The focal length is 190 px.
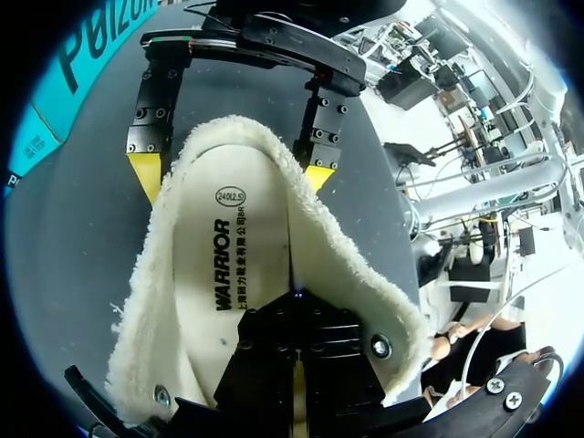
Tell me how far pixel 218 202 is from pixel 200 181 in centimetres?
1.5

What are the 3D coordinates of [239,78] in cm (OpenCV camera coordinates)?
(-6.0, -14.9, 14.9)

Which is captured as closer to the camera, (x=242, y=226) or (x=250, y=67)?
(x=242, y=226)

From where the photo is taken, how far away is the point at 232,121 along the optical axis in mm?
86

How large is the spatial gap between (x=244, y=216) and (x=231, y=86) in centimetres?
14.2

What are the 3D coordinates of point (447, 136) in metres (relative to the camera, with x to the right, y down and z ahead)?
(2.439, -1.444, 2.186)

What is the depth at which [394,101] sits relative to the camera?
1.525 metres

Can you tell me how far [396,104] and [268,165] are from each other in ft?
7.324

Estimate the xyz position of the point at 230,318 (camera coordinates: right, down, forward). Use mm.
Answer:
(-38, 52, 95)

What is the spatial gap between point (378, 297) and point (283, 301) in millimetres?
50

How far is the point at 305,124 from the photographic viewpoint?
11.0 cm

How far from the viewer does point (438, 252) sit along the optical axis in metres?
0.779

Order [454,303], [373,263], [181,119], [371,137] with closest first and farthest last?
1. [181,119]
2. [373,263]
3. [371,137]
4. [454,303]

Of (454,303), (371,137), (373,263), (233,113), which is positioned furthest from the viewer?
(454,303)

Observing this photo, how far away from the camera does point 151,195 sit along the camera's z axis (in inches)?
2.99

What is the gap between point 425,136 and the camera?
6.295 ft

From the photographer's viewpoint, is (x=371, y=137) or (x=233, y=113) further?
(x=371, y=137)

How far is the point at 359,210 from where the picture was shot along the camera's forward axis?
180 millimetres

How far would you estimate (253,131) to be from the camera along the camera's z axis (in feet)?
0.299

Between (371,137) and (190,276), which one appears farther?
(371,137)

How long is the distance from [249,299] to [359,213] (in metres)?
0.129

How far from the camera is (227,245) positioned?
97 mm

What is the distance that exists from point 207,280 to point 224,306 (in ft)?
0.056
